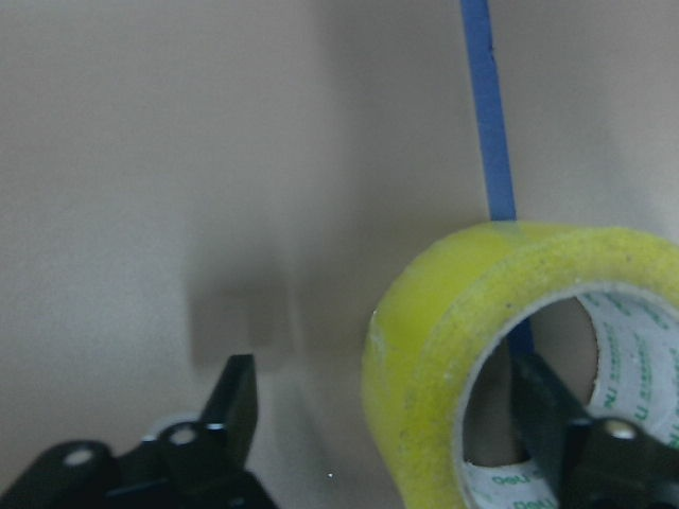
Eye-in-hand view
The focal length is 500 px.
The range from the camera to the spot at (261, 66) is 6.3 inches.
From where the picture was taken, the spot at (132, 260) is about 6.3 inches away.
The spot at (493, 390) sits 7.4 inches from the camera.
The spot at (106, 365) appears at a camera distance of 6.4 inches.
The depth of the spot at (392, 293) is 6.7 inches.
